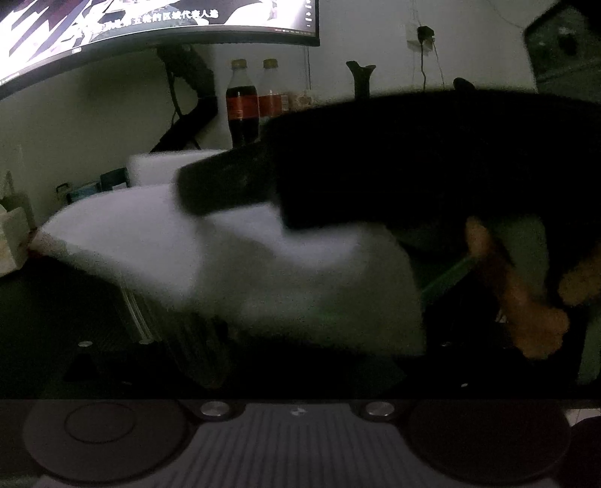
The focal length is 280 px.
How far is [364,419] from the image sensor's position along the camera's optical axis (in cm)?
5.6

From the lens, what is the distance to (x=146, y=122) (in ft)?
1.660

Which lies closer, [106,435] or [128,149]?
[106,435]

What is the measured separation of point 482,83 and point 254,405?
5.501 feet

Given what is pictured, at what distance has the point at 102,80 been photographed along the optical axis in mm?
400

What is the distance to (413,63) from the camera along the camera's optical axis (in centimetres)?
83.6

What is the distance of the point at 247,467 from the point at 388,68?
1113 mm

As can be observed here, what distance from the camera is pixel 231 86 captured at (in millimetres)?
463

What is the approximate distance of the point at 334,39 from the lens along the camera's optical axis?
2.158 ft

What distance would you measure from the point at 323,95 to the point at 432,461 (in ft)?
2.874

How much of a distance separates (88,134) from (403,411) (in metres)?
0.687

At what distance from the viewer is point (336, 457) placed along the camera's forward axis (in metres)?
0.045

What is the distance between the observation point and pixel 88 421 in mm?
44

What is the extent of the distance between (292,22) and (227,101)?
0.201 metres

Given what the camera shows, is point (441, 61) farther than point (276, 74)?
Yes

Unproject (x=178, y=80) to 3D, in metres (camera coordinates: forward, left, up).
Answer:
(0.494, 0.265, 0.411)

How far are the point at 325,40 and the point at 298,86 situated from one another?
0.192 metres

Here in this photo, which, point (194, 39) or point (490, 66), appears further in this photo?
point (490, 66)

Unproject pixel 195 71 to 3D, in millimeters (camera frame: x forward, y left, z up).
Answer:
(474, 218, 411)

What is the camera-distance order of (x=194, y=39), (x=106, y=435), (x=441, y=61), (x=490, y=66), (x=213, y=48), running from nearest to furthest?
(x=106, y=435)
(x=194, y=39)
(x=213, y=48)
(x=441, y=61)
(x=490, y=66)

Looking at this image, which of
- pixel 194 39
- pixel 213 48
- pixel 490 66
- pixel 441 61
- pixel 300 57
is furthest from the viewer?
pixel 490 66

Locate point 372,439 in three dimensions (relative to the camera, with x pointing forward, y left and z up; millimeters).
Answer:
(49, -16, -37)

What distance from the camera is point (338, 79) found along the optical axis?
726 millimetres
